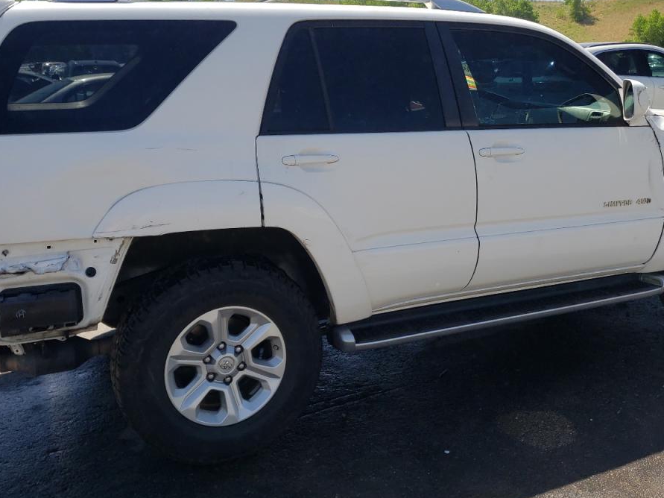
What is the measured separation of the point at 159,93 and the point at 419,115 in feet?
4.12

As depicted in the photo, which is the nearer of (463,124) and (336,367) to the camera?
(463,124)

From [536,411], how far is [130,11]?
281 cm

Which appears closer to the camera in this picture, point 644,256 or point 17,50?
point 17,50

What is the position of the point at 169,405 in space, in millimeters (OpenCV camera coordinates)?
(-702, 675, 3267)

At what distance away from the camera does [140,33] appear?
3.23 metres

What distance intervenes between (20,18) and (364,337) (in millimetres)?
2065

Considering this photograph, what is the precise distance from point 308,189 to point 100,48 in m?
1.08

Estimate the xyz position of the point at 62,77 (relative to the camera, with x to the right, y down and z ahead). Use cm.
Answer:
(-114, -73, 315)

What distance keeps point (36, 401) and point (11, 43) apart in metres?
2.06

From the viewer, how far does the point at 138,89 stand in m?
3.19

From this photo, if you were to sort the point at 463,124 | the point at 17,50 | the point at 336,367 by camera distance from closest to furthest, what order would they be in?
the point at 17,50, the point at 463,124, the point at 336,367

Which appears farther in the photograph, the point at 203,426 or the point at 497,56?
the point at 497,56

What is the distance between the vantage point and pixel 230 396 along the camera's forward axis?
3394 millimetres

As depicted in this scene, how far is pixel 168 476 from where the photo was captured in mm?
3409

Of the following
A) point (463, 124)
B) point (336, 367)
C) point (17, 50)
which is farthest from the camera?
point (336, 367)

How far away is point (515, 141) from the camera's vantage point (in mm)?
3798

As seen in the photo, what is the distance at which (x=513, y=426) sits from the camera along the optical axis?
3758mm

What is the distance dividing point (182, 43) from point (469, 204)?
1.58 metres

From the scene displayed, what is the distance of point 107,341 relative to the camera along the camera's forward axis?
11.6ft

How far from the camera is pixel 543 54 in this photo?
412cm

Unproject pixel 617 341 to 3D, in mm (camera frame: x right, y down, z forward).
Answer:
(1861, 599, 4811)

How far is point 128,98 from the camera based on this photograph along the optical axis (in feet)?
10.4
